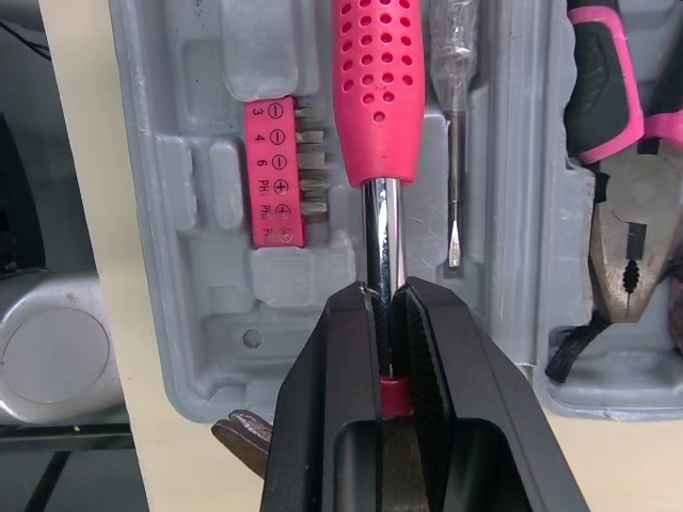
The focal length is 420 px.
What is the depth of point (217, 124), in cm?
13.9
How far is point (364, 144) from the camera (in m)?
0.095
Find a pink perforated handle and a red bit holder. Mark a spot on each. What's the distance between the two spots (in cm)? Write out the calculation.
Pink perforated handle: at (378, 56), depth ≈ 9.3 cm
Red bit holder: at (269, 117), depth ≈ 13.1 cm
Offset across the image ≈ 3.1 cm
Depth offset = 13.1 − 9.3 = 3.8 cm
Total distance = √(offset across the image² + depth offset²) = √(3.1² + 3.8²) = 4.9 cm
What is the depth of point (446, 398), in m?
0.061
